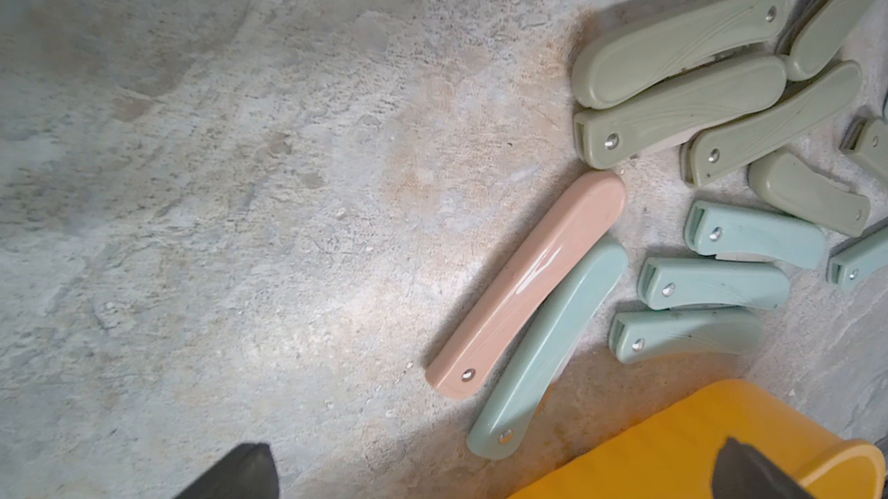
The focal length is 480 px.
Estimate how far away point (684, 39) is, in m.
0.170
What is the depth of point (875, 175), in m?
0.255
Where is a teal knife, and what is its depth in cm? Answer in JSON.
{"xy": [565, 313], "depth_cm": 18.3}
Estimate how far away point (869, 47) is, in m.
0.225
